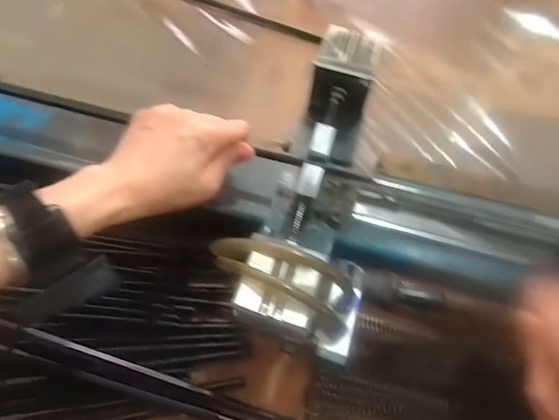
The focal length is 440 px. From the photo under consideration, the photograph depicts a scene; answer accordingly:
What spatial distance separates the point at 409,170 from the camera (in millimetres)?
505

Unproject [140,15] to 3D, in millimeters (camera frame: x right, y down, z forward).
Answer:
(-212, -296, 663)

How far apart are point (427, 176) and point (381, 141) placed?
70 mm

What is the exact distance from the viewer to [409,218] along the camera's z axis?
453 millimetres

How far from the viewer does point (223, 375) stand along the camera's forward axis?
0.416 m

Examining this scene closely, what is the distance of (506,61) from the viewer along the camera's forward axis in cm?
60.8

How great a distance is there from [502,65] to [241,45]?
36.4 centimetres

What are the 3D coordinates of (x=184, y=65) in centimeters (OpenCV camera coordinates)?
(-14.3, -21.7, 65.6)

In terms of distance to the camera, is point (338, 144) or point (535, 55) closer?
point (338, 144)

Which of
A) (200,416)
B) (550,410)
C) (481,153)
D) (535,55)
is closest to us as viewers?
(550,410)

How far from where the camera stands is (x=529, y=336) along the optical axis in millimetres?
323

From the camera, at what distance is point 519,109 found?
0.583 meters

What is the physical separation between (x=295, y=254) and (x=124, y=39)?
52.8 centimetres

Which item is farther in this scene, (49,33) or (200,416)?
(49,33)

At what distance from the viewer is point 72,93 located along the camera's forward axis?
65.4cm

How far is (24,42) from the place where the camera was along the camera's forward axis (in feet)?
2.051

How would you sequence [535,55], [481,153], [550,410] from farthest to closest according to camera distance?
1. [535,55]
2. [481,153]
3. [550,410]

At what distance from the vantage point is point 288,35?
595mm

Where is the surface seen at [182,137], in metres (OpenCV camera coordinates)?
(-0.073, -0.054, 0.326)

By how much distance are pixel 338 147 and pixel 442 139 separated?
0.197 m

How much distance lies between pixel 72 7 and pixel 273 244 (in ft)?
1.833

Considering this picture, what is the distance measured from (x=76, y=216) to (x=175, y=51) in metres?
0.447

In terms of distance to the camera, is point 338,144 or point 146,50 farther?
point 146,50
